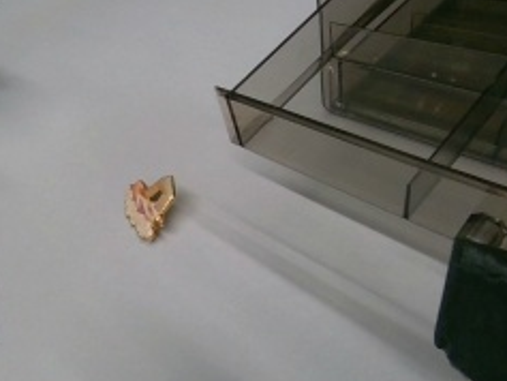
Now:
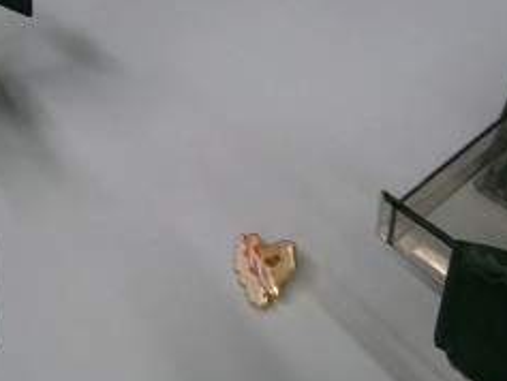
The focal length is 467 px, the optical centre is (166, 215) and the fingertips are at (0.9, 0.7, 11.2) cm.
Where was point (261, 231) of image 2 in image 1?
[145, 177]
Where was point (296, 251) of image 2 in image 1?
[174, 182]
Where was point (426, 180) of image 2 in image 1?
[255, 70]
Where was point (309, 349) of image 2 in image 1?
[194, 264]
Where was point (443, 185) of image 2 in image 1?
[275, 76]
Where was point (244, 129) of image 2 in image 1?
[129, 104]
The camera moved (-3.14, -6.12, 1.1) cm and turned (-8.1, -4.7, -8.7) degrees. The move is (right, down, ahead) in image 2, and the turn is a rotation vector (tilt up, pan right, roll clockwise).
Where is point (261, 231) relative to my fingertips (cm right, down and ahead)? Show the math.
Match in image 1: (145, 177)
Lens distortion: small
Corrected for the turn = (145, 177) rotated by (8.1, 4.7, 8.7) degrees = (194, 110)
Parallax in y = 110 - 231 = -121 px
Pixels from centre = 110 - 215 = -105 px
Depth = (focal length · move down - pixels from centre · move ahead) / parallax = (467 · (-6.12) - (-105) · 1.1) / (-121) = (-2858.04 - (-115.5)) / (-121) = -2742.54 / (-121) = 22.7 cm
Right of the camera = (x - centre x) · depth / focal length = (261 - 166) · 22.7 / 467 = 4.6 cm
Down from the camera = (y - centre y) · depth / focal length = (231 - 215) · 22.7 / 467 = 0.8 cm
From the fingertips = (right, down, depth) - fingertips = (4.6, 0.8, 22.7) - (0.9, 0.7, 11.2) = (3.7, 0.1, 11.5) cm
Is that point where the fingertips would close? no
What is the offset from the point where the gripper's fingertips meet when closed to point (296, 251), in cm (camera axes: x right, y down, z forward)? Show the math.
Match in image 1: (174, 182)
Lens distortion: small
Corrected for the turn = (174, 182) rotated by (8.1, 4.7, 8.7) degrees = (223, 119)
Parallax in y = 119 - 251 = -132 px
Pixels from centre = 119 - 215 = -96 px
Depth = (focal length · move down - pixels from centre · move ahead) / parallax = (467 · (-6.12) - (-96) · 1.1) / (-132) = (-2858.04 - (-105.6)) / (-132) = -2752.44 / (-132) = 20.9 cm
Right of the camera = (x - centre x) · depth / focal length = (296 - 166) · 20.9 / 467 = 5.8 cm
Down from the camera = (y - centre y) · depth / focal length = (251 - 215) · 20.9 / 467 = 1.6 cm
From the fingertips = (right, down, depth) - fingertips = (5.8, 1.6, 20.9) - (0.9, 0.7, 11.2) = (4.9, 0.9, 9.7) cm
Is that point where the fingertips would close? no
